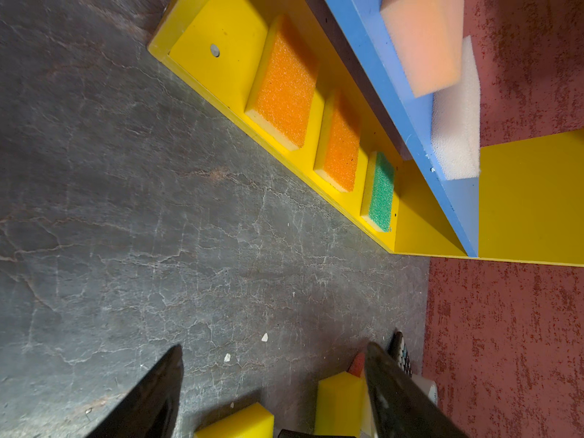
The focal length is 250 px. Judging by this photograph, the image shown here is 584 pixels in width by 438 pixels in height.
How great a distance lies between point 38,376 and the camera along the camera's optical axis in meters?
0.134

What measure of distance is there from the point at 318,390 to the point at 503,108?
61.4 cm

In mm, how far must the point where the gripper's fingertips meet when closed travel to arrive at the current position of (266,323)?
185

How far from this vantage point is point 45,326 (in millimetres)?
136

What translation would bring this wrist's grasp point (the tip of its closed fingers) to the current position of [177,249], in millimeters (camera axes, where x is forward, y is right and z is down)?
(103, -87, -27)

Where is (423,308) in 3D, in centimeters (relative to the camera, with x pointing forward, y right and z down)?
(70.1, 35.6, 22.7)

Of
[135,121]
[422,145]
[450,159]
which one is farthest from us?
[450,159]

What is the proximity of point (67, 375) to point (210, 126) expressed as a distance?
19.9 cm

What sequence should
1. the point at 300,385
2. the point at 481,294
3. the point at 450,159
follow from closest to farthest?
the point at 450,159, the point at 300,385, the point at 481,294

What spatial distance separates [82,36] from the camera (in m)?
0.153

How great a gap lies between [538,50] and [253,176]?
20.26 inches

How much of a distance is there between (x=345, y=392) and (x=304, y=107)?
339 millimetres

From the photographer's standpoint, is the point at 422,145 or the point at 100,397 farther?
the point at 422,145

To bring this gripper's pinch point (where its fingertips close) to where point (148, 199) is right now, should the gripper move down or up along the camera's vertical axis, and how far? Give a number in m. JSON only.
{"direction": "up", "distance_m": 0.065}

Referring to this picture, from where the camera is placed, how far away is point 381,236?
47.7 cm

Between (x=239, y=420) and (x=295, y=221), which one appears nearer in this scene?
(x=239, y=420)

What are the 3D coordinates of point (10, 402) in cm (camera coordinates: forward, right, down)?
(12.5, -15.6, 9.5)

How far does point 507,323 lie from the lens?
0.658 m

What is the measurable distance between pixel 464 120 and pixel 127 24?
0.915 ft

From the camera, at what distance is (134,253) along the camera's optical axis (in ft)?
0.568

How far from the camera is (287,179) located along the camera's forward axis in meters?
0.302

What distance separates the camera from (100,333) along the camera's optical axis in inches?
6.17

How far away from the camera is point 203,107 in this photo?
0.220 metres

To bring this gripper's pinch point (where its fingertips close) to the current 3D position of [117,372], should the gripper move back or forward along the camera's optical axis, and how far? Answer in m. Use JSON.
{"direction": "forward", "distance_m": 0.069}

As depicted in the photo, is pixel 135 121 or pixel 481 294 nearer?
pixel 135 121

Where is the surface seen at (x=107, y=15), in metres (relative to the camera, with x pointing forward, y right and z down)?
(0.164, -0.131, -0.135)

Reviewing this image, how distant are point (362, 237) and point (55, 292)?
406 mm
